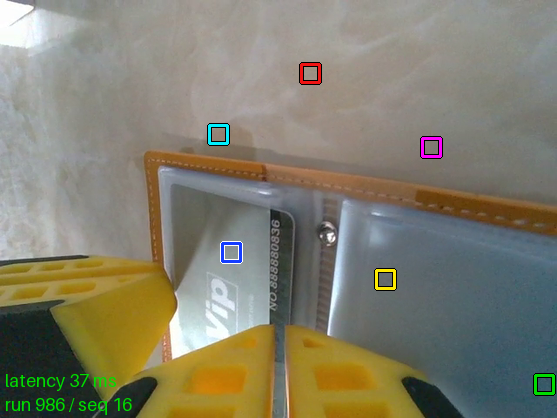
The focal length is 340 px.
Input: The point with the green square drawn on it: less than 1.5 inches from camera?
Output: no
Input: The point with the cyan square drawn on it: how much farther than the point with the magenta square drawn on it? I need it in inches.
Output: 1.7 inches
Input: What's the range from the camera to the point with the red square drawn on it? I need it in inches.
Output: 3.5 inches
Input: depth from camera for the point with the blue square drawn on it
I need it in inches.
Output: 4.2 inches
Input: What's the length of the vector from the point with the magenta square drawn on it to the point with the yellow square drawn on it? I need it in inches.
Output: 1.2 inches
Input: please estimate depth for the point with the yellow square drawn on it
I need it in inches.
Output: 3.1 inches
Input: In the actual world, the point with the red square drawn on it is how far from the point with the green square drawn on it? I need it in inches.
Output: 3.3 inches
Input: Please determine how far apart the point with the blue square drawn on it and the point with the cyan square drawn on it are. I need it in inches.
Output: 1.6 inches
